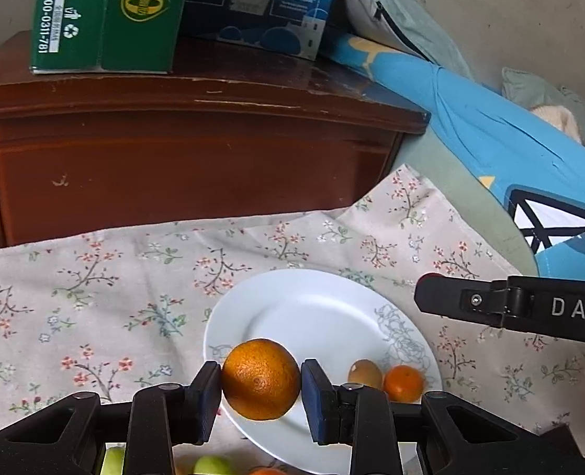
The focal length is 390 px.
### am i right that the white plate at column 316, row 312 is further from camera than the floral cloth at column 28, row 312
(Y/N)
Y

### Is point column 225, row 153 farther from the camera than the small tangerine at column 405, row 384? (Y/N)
Y

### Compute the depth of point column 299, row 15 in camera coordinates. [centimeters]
approx. 50.8 cm

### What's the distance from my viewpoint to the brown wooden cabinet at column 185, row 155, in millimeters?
approx. 351 mm

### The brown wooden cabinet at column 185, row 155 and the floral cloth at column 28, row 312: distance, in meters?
approx. 0.200 m

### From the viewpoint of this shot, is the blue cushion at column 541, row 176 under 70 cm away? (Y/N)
Y

